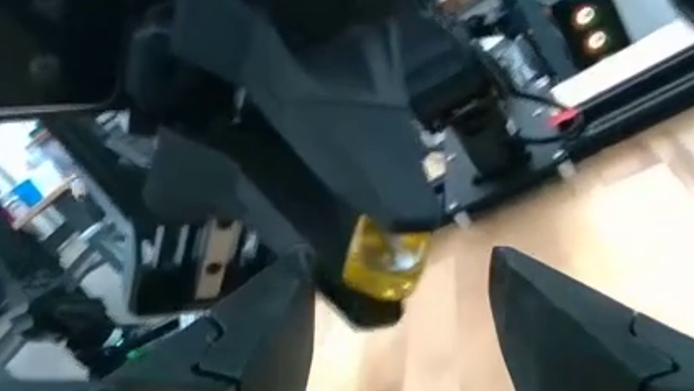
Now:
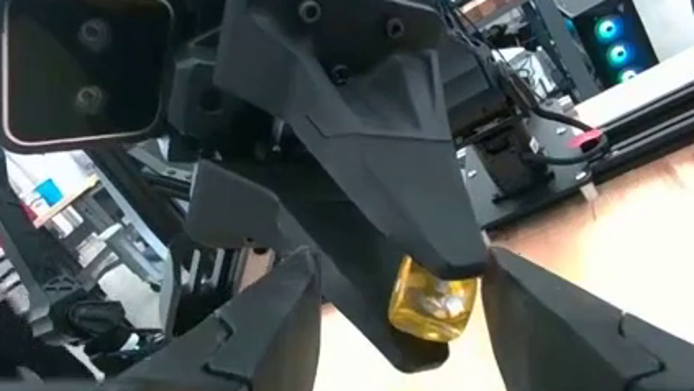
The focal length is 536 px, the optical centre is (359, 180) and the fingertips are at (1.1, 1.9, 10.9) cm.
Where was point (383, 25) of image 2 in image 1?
out of view
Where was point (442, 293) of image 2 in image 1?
[395, 248]
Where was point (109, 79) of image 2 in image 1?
[64, 48]
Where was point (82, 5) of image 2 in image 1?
out of view
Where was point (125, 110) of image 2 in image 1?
[82, 81]
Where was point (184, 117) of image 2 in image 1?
[142, 88]
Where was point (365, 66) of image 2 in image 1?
[324, 35]
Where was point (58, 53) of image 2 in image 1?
[9, 20]
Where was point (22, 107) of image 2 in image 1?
out of view
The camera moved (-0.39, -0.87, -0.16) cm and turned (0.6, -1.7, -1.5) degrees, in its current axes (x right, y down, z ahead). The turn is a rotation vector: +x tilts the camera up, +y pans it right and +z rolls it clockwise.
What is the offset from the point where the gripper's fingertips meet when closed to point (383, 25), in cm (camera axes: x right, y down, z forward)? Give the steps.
Same point in image 1: out of view, so can't triangulate
Depth by eye: about 13.0 cm
Right of the camera = (x - centre x) * depth / focal length = (383 - 359) * 13.0 / 536 = 0.6 cm
Down from the camera = (y - centre y) * depth / focal length = (25 - 180) * 13.0 / 536 = -3.8 cm
Offset = (right, down, depth) - fingertips = (0.6, -3.8, 13.0) - (1.1, 1.9, 10.9) = (-0.5, -5.7, 2.1) cm
Would the fingertips close on that exact spot? no
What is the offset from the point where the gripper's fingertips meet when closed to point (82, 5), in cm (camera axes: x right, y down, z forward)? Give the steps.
Same point in image 1: out of view, so can't triangulate
Depth by eye: about 12.5 cm
Right of the camera = (x - centre x) * depth / focal length = (82 - 359) * 12.5 / 536 = -6.5 cm
Down from the camera = (y - centre y) * depth / focal length = (5 - 180) * 12.5 / 536 = -4.1 cm
Offset = (right, down, depth) - fingertips = (-6.5, -4.1, 12.5) - (1.1, 1.9, 10.9) = (-7.6, -6.0, 1.6) cm
Would the fingertips close on that exact spot? no
